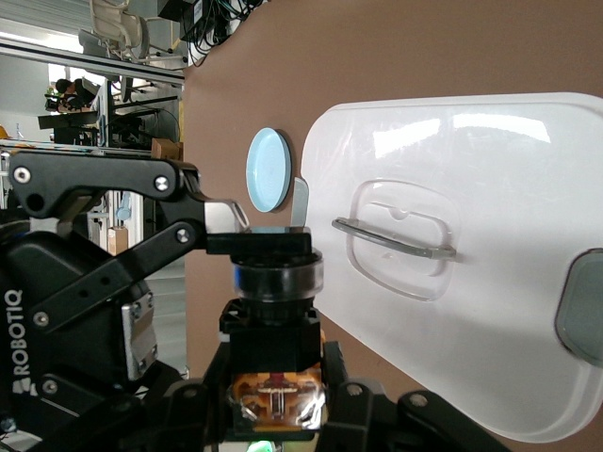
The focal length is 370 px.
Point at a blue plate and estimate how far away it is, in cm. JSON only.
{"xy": [268, 157], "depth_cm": 82.0}
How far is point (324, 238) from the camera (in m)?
0.415
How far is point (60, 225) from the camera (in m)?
0.129
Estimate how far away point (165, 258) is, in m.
0.116
